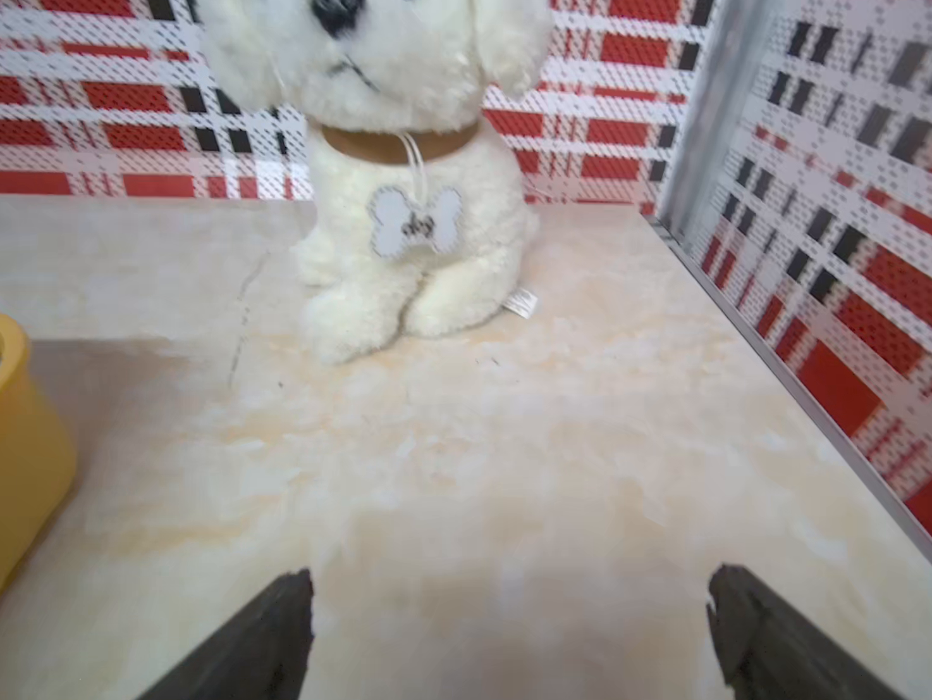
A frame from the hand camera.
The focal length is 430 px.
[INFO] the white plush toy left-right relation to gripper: left
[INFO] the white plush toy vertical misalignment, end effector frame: 112 mm up
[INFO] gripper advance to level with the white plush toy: 136 mm
